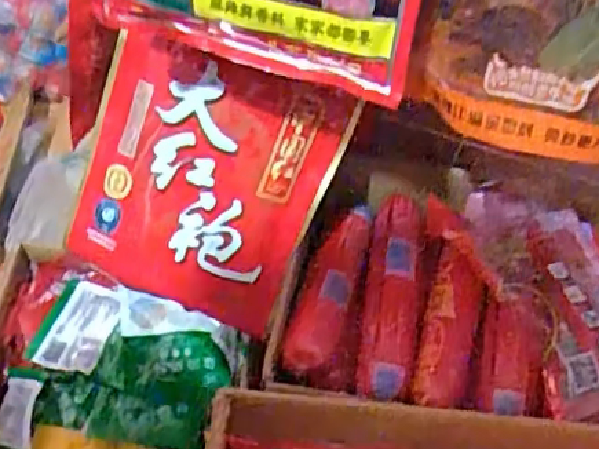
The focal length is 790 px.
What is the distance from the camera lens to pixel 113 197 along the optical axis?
58.9cm

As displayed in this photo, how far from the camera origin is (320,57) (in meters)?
0.42

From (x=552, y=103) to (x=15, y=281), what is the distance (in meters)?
0.60

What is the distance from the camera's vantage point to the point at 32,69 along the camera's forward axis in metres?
1.15

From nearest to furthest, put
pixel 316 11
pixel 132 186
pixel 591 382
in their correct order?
pixel 316 11, pixel 591 382, pixel 132 186

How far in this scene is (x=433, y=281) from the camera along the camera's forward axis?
1.913 ft

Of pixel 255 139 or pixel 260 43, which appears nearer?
pixel 260 43

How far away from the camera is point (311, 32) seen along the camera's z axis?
1.358ft

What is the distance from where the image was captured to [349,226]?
2.120ft

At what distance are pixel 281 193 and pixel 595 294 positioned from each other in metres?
0.23

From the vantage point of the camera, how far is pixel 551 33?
432mm

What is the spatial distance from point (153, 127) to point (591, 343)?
0.34 meters

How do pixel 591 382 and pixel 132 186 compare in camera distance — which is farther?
pixel 132 186

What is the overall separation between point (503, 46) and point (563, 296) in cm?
19.1

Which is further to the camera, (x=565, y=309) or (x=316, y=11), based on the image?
(x=565, y=309)

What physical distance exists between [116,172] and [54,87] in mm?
643

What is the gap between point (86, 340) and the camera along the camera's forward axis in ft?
2.60

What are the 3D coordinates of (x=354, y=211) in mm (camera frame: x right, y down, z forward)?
(46, -11, 654)

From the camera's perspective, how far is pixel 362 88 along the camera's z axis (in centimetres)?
42.7

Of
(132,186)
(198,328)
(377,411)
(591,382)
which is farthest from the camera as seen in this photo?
(198,328)

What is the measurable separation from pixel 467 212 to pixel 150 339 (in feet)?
1.19

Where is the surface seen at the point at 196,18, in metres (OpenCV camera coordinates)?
(-0.056, -0.111, 0.428)

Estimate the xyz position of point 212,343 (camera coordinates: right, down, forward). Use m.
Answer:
(-0.086, 0.118, 0.782)
